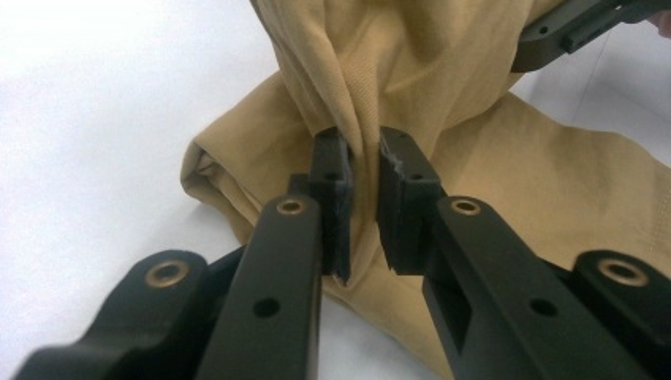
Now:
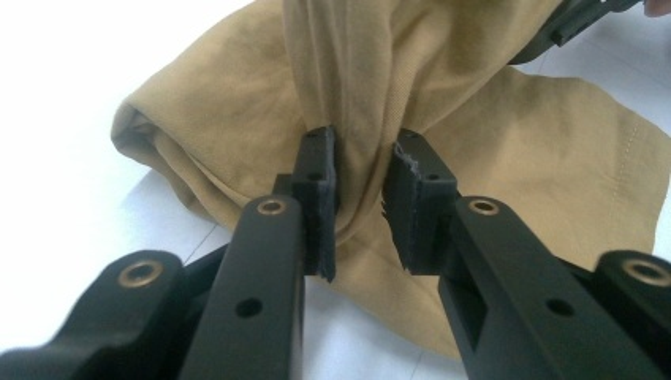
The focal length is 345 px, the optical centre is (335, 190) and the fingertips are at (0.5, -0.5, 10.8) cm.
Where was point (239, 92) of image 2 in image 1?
[290, 130]
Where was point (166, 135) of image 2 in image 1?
[226, 172]
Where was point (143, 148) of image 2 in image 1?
[207, 189]
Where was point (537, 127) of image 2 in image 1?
[575, 179]
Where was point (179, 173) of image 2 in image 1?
[241, 212]
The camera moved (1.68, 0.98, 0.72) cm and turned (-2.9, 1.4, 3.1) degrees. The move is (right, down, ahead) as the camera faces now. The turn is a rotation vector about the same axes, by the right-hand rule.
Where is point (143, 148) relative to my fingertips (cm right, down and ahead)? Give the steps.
Match in image 1: (207, 189)
Lens distortion: small
With the camera's turn undone = (207, 189) rotated by (2.9, -1.4, -3.1) degrees = (197, 179)
Disparity in x = 197 - 143 = 54 px
Pixels from centre = 197 - 335 = -138 px
Depth = (focal length × move right - pixels from centre × move ahead) / disparity = (345 × 1.68 - (-138) × 0.72) / 54 = (579.6 - (-99.36)) / 54 = 678.96 / 54 = 12.6 cm
Right of the camera = (x - centre x) × depth / focal length = (143 - 335) × 12.6 / 345 = -7.0 cm
Down from the camera = (y - centre y) × depth / focal length = (148 - 190) × 12.6 / 345 = -1.5 cm
From the fingertips = (right, down, depth) - fingertips = (-7.0, -1.5, 12.6) - (0.5, -0.5, 10.8) = (-7.5, -1.0, 1.8) cm
Between the fingers? no
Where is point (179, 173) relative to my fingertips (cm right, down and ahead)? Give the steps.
Match in image 1: (241, 212)
Lens distortion: small
With the camera's turn undone = (241, 212) rotated by (2.9, -1.4, -3.1) degrees = (233, 200)
Disparity in x = 233 - 179 = 54 px
Pixels from centre = 233 - 335 = -102 px
Depth = (focal length × move right - pixels from centre × move ahead) / disparity = (345 × 1.68 - (-102) × 0.72) / 54 = (579.6 - (-73.44)) / 54 = 653.04 / 54 = 12.1 cm
Right of the camera = (x - centre x) × depth / focal length = (179 - 335) × 12.1 / 345 = -5.5 cm
Down from the camera = (y - centre y) × depth / focal length = (173 - 190) × 12.1 / 345 = -0.6 cm
From the fingertips = (right, down, depth) - fingertips = (-5.5, -0.6, 12.1) - (0.5, -0.5, 10.8) = (-6.0, -0.1, 1.3) cm
Between the fingers? no
